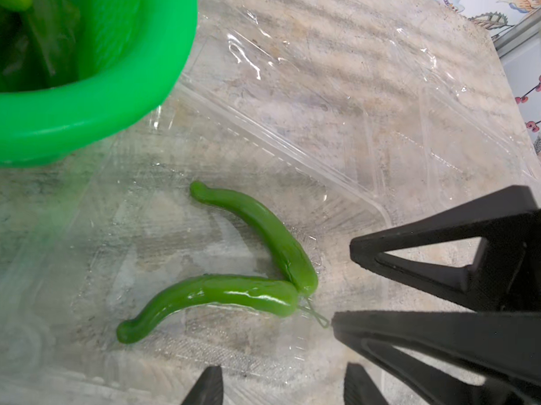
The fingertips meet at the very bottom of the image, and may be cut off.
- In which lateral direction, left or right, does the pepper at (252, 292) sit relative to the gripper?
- Left.
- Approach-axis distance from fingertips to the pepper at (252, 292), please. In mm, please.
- 58 mm.
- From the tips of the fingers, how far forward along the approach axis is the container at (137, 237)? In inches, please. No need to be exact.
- 3 in.
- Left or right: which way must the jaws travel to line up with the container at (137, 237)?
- Left.
